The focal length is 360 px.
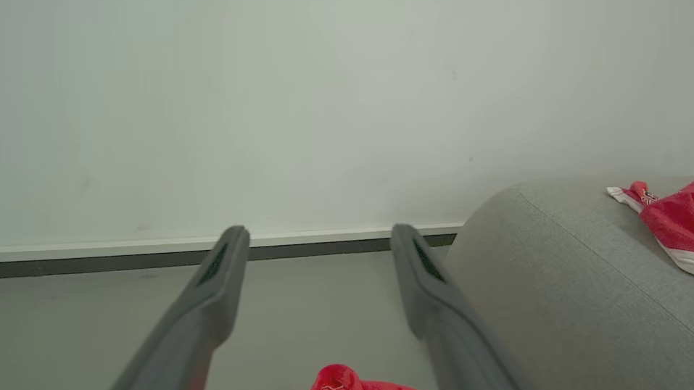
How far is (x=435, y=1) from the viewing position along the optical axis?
597 millimetres

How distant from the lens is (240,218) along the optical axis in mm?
688

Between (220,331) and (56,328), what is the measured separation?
657 millimetres

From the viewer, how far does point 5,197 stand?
1.656ft

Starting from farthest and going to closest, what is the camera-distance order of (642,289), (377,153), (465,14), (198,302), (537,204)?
(377,153) → (465,14) → (537,204) → (642,289) → (198,302)

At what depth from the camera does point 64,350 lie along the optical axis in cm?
49.6

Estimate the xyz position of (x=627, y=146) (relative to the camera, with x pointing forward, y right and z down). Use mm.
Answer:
(990, 745, -130)

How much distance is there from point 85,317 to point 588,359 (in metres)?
0.740

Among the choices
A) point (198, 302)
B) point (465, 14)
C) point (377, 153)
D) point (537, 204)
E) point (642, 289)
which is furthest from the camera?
point (377, 153)

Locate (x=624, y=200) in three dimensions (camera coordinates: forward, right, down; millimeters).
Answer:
(518, 386, 8)

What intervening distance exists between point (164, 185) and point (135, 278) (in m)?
0.205

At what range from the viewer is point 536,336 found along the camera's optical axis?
0.477m

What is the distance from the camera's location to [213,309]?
0.247 feet

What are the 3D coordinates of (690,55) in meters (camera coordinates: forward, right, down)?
(0.883, 0.820, -0.334)

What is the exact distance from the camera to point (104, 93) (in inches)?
19.13

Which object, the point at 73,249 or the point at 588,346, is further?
the point at 73,249

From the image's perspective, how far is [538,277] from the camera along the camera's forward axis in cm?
48.3

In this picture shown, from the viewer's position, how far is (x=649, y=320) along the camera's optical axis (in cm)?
38.7

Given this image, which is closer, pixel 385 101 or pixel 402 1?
pixel 402 1

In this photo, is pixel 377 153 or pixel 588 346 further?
pixel 377 153

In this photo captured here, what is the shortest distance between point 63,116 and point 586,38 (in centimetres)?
95.5

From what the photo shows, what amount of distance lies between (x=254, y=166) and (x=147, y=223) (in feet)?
0.742

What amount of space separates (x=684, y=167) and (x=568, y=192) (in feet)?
3.071
